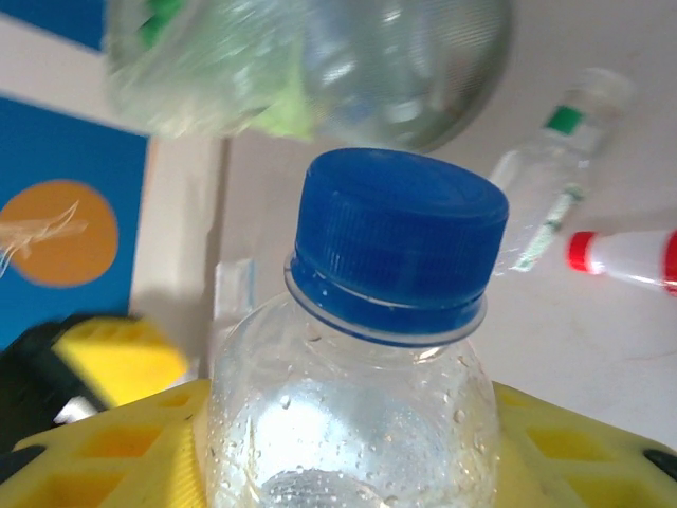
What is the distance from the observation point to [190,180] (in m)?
0.78

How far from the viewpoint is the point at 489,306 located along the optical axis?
374 millimetres

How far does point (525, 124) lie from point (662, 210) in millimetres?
132

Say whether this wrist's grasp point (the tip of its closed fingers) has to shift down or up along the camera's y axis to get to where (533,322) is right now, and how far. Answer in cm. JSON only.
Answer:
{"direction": "down", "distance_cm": 2.3}

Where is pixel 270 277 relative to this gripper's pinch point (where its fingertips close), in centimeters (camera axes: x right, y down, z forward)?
(-10.1, 0.2, 53.5)

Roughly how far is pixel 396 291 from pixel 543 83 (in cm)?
37.5

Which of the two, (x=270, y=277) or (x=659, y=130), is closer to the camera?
(x=659, y=130)

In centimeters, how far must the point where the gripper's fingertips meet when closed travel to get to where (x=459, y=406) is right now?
2.7

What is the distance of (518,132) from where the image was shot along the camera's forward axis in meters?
0.37

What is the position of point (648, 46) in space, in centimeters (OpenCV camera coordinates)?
(23.2, -15.4, 30.6)

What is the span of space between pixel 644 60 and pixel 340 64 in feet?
0.75

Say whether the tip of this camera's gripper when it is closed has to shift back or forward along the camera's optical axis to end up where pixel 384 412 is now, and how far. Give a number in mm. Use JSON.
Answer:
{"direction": "back", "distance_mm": 19}

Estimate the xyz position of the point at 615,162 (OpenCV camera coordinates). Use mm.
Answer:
(212, -70, 313)

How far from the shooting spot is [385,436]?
7.6 cm

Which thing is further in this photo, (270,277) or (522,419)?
(270,277)

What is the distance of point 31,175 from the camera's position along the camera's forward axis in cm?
60.7

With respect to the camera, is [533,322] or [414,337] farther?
[533,322]

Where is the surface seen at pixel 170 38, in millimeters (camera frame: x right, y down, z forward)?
(-94, -123, 235)

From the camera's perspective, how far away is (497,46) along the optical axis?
37.2cm

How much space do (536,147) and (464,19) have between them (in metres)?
0.12

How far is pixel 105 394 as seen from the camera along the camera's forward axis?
21.2cm

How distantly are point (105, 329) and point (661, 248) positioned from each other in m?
0.32

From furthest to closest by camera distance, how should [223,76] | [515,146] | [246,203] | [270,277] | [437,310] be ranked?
1. [246,203]
2. [270,277]
3. [515,146]
4. [223,76]
5. [437,310]

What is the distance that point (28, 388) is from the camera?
19.7 cm

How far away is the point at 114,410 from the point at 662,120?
373 mm

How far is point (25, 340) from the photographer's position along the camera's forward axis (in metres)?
0.20

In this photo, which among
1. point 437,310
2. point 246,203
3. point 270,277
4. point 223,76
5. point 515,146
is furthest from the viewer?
point 246,203
